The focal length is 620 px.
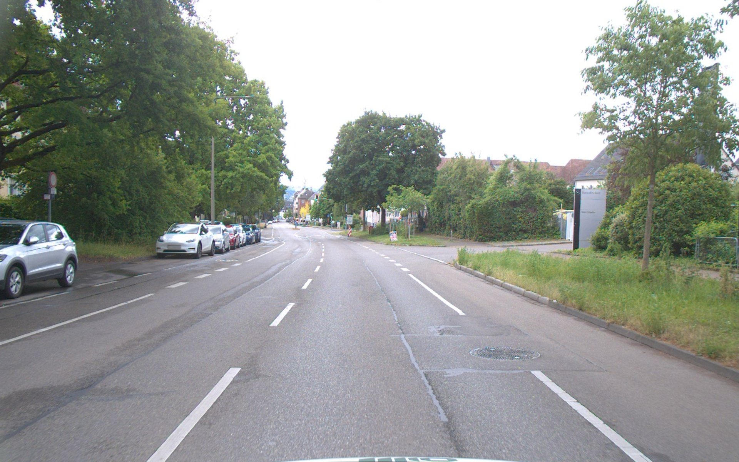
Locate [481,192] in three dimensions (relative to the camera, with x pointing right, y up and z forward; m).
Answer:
(8.76, 2.75, 51.35)

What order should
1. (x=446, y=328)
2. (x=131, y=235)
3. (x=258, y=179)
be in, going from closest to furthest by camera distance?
(x=446, y=328) < (x=131, y=235) < (x=258, y=179)

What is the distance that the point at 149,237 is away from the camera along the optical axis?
1245 inches

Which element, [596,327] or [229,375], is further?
[596,327]

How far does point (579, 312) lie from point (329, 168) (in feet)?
196

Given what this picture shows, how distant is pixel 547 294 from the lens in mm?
13577

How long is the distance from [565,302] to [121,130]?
21615mm

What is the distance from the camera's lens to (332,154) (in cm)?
7477

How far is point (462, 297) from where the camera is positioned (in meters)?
14.2

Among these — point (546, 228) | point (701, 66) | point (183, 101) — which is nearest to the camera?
point (701, 66)

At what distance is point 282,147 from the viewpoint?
64.5 m

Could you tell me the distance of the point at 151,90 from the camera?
855 inches

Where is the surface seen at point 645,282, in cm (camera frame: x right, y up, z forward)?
(530, -102, 1221)

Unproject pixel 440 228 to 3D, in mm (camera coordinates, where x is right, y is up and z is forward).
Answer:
(6660, -71, 64119)

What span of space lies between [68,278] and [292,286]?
544cm

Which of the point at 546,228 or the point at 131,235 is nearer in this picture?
the point at 131,235

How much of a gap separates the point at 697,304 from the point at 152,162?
1175 inches

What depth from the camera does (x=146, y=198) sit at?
32.2m

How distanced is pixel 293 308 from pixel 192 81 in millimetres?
14555

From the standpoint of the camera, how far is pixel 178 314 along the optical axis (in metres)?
11.0

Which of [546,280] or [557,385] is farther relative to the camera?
[546,280]

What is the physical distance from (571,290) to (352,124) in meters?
64.8

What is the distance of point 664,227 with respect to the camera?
21.9 m
